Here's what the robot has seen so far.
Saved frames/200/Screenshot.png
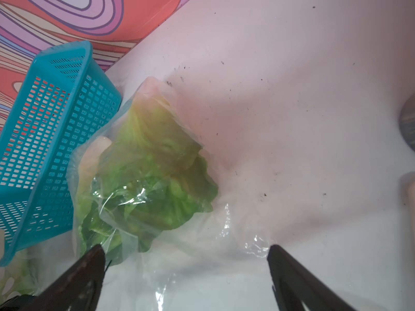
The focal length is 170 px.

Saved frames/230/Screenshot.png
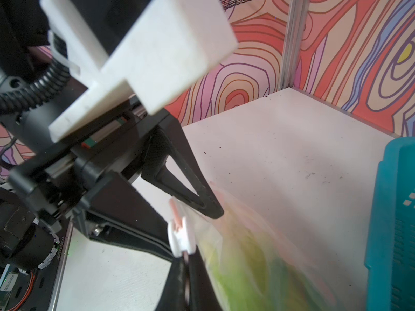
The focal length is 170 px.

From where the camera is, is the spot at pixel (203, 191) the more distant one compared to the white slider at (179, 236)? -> Yes.
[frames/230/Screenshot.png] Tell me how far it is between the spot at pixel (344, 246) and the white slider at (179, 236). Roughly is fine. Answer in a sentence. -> I get 302 millimeters.
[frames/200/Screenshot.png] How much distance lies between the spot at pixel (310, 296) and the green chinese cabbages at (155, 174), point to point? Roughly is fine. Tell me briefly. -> Looks like 134 millimeters.
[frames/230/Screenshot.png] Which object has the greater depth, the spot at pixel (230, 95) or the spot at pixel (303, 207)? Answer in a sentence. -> The spot at pixel (230, 95) is deeper.
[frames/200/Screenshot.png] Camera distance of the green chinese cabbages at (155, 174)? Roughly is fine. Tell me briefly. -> 165 millimeters from the camera.
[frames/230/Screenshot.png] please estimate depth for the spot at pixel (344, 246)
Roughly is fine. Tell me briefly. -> Maybe 285 millimeters.
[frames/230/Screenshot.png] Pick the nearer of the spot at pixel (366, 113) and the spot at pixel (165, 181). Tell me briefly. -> Closer: the spot at pixel (165, 181)
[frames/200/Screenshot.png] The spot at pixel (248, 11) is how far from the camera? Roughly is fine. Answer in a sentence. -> The camera is 290 millimeters from the spot at pixel (248, 11).
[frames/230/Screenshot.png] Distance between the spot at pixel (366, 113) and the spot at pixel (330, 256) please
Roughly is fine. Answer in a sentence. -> That's roughly 388 millimeters.
